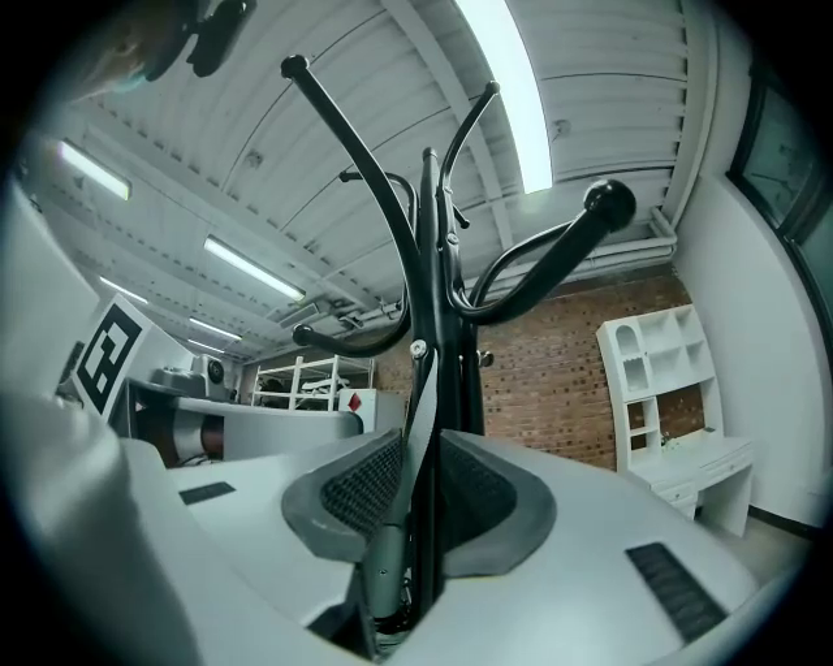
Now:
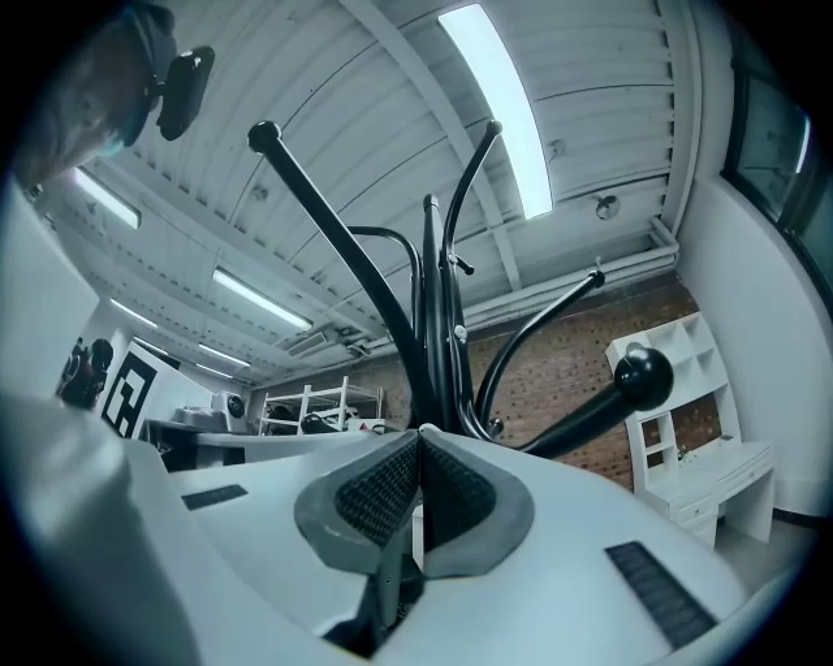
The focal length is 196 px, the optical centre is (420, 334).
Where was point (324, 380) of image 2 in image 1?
[316, 352]
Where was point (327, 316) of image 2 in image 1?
[320, 287]
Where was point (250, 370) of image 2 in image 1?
[242, 344]
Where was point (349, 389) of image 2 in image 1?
[341, 361]
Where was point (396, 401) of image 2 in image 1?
[387, 373]
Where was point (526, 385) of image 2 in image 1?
[516, 361]
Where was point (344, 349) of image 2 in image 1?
[336, 321]
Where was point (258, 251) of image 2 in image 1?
[251, 219]
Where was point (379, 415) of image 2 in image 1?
[370, 386]
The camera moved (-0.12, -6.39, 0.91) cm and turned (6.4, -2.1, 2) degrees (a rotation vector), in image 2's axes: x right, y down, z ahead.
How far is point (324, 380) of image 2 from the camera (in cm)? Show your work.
Match in image 1: (316, 352)
Lens distortion: small
Corrected for the turn = (316, 352) rotated by (-6.4, 2.1, -2) degrees = (324, 377)
Shift in y = 377 - 380 = -3 px, too small to triangulate
Depth ≈ 363.2 cm
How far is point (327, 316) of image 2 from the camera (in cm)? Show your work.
Match in image 1: (320, 287)
Lens distortion: small
Corrected for the turn = (320, 287) rotated by (-6.4, 2.1, -2) degrees = (330, 313)
Shift in x = 330 - 327 = 3 px, too small to triangulate
Depth ≈ 266.2 cm
